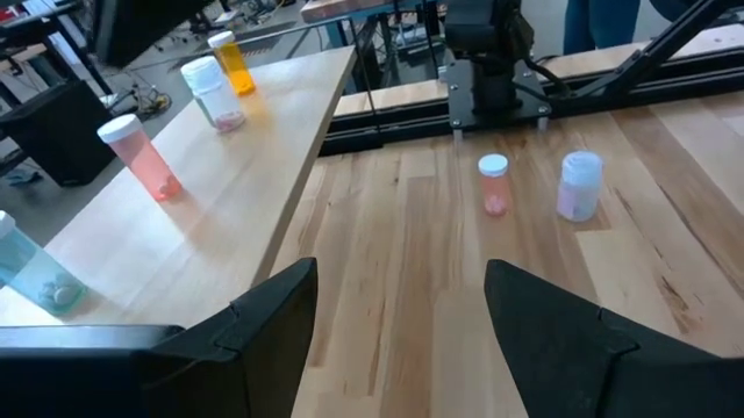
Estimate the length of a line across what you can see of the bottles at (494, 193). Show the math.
Actual size ≈ 6.5 cm
Edge pixels: (493, 153), (495, 215)
Size in pixels = √((495 - 493)² + (215 - 153)²) = 62 px
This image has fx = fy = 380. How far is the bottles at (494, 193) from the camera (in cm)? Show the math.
Distance = focal length · actual size / size in pixels = 380 · 6.5 / 62 = 39.8 cm
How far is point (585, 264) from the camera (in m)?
0.32
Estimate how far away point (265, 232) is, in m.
0.23
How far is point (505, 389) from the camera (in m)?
0.26
